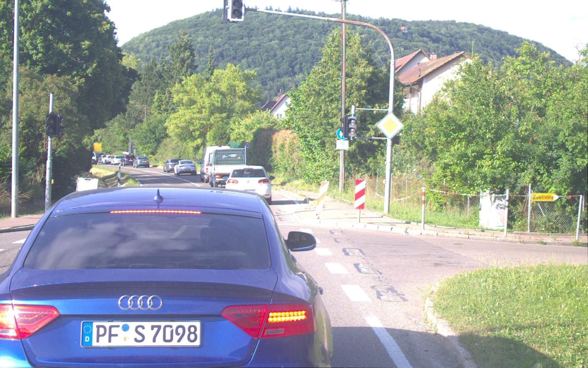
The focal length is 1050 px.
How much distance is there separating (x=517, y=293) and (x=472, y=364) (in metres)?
4.10

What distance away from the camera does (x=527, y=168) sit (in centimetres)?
2785

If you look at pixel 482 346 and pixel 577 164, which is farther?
pixel 577 164

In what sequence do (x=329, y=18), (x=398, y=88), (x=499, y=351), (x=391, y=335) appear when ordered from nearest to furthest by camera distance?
(x=499, y=351), (x=391, y=335), (x=329, y=18), (x=398, y=88)

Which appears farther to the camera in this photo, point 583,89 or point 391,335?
point 583,89

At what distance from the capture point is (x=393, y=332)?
9.87 meters

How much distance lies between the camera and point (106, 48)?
70936mm

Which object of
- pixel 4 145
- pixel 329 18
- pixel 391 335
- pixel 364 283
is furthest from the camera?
pixel 4 145

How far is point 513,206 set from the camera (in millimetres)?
27808

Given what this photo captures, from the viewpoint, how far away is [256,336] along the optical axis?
15.1 feet

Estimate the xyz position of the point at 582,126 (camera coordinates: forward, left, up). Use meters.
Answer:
(26.38, -7.30, 1.34)

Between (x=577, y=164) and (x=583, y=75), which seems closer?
(x=577, y=164)

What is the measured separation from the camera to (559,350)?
8.53 metres

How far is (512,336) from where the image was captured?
8784 mm

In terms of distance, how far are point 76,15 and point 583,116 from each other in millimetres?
48733

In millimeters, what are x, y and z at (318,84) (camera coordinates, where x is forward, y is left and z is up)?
(54081, -1354, 4898)

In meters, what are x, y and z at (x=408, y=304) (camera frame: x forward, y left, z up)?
(11.90, -1.31, -1.39)

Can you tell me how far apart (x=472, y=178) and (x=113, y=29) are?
45919 millimetres

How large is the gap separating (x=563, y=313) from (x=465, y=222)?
58.7ft

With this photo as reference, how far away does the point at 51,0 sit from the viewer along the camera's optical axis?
225 feet

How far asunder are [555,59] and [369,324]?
20105 mm

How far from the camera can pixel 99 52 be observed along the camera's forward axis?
231 ft

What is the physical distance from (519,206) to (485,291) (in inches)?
636
